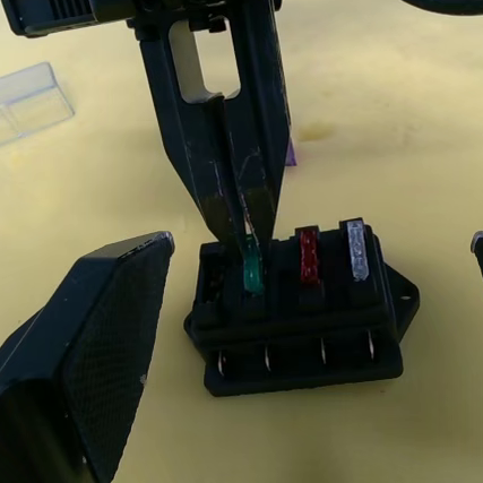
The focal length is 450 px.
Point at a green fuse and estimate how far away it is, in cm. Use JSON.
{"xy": [251, 259], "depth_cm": 13.8}
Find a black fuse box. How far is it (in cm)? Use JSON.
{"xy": [334, 310], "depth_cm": 13.2}
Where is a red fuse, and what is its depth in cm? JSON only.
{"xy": [309, 236], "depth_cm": 14.3}
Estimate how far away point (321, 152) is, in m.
0.220
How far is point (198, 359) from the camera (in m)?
0.163
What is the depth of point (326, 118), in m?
0.236
